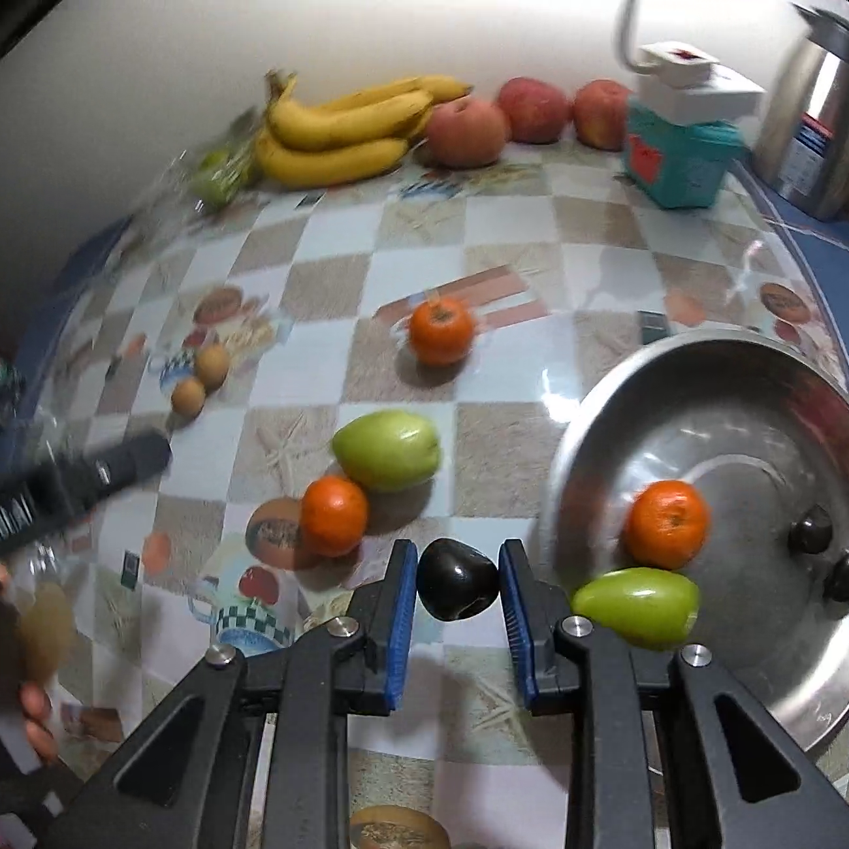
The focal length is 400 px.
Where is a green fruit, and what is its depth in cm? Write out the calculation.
Position in the image: (388, 449)
Edge pixels: (342, 466), (437, 434)
Size in pixels = sqrt((437 - 342)^2 + (466 - 434)^2) = 100 px
Actual size ≈ 4.7 cm
Distance = focal length * actual size / size in pixels = 400 * 4.7 / 100 = 18.8 cm
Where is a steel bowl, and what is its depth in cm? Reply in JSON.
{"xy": [733, 414], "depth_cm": 19.0}
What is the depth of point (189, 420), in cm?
23.7
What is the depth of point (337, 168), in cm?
29.0
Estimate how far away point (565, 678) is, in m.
0.069
